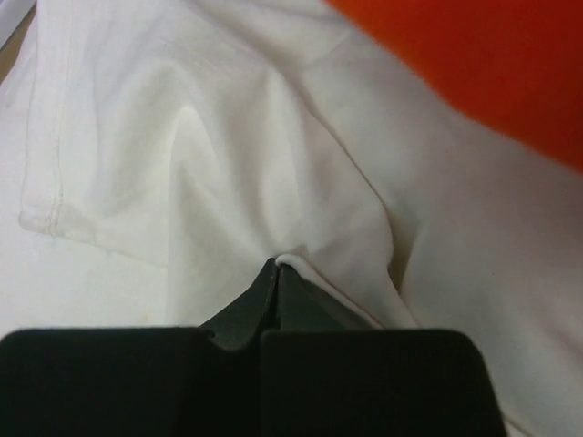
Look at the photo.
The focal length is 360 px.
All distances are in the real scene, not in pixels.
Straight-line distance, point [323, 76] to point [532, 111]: 72 mm.
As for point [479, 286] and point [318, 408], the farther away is point [479, 286].
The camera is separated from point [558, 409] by 118 mm.
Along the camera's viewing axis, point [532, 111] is 113 mm out.
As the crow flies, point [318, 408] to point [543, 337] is 121 mm.
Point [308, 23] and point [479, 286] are 116 mm apart.
